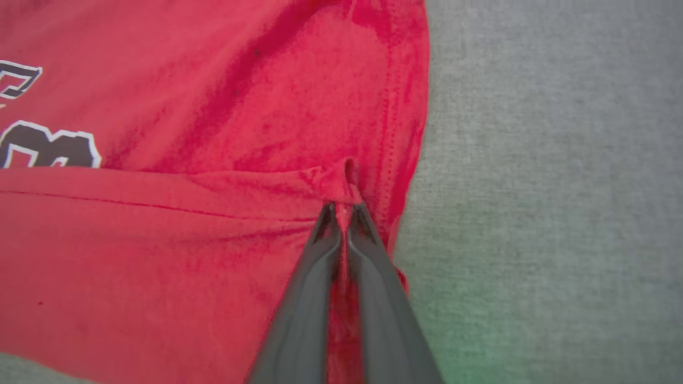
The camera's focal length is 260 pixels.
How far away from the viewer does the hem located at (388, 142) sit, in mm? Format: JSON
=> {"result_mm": 105}
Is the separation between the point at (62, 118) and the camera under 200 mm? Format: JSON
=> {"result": true}
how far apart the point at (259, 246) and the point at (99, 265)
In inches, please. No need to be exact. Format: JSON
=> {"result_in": 3}
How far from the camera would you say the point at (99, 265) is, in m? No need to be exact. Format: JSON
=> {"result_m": 0.10}
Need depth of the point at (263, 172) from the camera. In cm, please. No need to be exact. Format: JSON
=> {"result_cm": 11}
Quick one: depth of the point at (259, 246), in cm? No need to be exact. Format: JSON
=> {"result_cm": 10}
